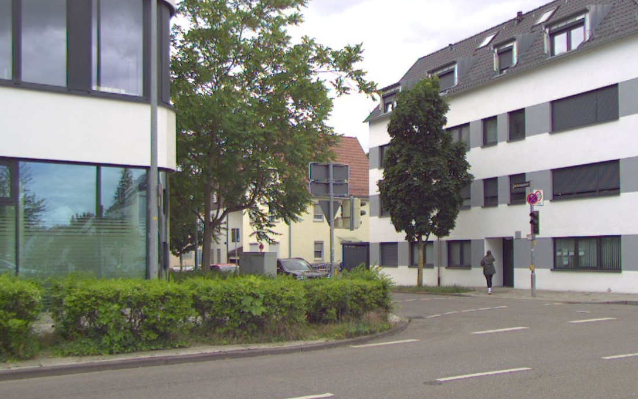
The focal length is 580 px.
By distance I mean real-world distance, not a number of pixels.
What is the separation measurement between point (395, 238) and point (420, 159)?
7.78 m

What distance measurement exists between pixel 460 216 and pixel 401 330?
59.0 feet

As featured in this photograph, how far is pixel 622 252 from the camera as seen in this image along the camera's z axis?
2202cm

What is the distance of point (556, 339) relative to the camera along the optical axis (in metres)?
9.67

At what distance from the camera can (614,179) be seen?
22.4 metres

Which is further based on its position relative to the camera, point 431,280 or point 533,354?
point 431,280

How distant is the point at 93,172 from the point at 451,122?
65.2ft

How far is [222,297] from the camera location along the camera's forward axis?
32.4 ft

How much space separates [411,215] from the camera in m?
27.2

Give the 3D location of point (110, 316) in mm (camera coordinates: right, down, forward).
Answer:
(-3327, 1789, 8950)

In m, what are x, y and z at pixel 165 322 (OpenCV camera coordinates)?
(-2.52, 1.93, 9.22)

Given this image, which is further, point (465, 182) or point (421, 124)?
point (465, 182)

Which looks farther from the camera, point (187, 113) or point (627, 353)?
point (187, 113)

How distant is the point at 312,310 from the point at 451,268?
18.5m

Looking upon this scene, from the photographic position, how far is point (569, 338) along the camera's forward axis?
9.59 meters

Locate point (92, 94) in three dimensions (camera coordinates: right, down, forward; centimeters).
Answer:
(-490, -217, 1243)

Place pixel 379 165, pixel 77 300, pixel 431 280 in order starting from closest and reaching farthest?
pixel 77 300 < pixel 431 280 < pixel 379 165

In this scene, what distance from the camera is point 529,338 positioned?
390 inches

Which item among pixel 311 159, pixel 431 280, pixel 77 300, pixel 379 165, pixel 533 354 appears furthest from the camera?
pixel 379 165

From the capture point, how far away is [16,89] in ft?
38.0

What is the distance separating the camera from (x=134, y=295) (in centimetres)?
931

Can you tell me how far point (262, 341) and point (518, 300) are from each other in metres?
10.5

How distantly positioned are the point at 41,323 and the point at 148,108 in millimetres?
5303
